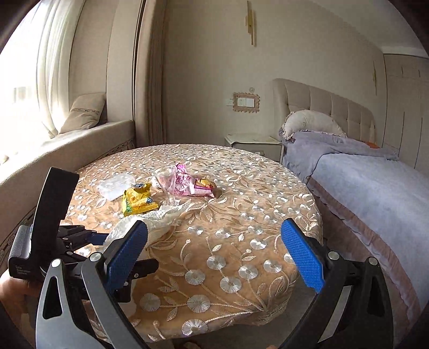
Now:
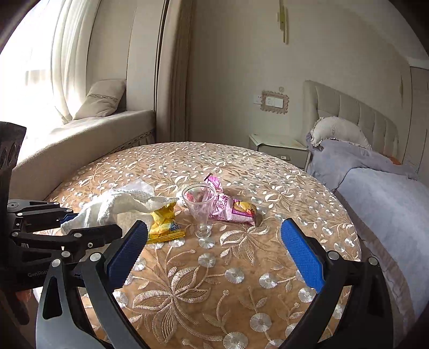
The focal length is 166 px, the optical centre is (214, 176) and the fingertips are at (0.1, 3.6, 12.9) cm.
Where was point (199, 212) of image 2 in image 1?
[168, 190]
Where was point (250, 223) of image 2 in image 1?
[209, 195]
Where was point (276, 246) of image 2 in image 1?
[231, 210]
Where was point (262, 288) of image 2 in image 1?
[218, 239]
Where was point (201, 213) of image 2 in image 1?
[170, 190]
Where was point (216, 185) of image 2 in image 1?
[182, 170]
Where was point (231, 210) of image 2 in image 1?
[193, 186]
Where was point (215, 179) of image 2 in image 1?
[182, 166]
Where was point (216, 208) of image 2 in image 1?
[182, 185]
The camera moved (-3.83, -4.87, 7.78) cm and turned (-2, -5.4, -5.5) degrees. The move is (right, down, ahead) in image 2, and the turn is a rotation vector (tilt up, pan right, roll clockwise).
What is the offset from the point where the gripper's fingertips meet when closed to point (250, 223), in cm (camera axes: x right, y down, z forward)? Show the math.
Match in image 1: (209, 195)
Lens distortion: small
Corrected for the turn = (209, 195) rotated by (2, 5.4, 5.5) degrees = (223, 189)
Parallax in y = 189 - 223 = -34 px
Pixels from centre = 189 - 176 = 13 px
Depth = (focal length × move down - pixels from centre × move ahead) / parallax = (166 × (-4.87) - 13 × 7.78) / (-34) = (-808.42 - 101.14) / (-34) = -909.56 / (-34) = 26.8 cm
Right of the camera ≈ 6.1 cm
Down from the camera ≈ 7.9 cm
From the fingertips = (right, down, depth) - fingertips = (6.1, 7.9, 26.8) - (0.1, 3.6, 12.9) = (6.0, 4.3, 13.9) cm
Between the fingers? no
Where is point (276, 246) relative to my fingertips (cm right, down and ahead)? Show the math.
Match in image 1: (231, 210)
Lens distortion: too large to triangulate
Depth by eye ≈ 22.1 cm
Right of the camera ≈ 9.4 cm
Down from the camera ≈ 10.6 cm
From the fingertips = (right, down, depth) - fingertips = (9.4, 10.6, 22.1) - (0.1, 3.6, 12.9) = (9.3, 7.0, 9.2) cm
Between the fingers? no
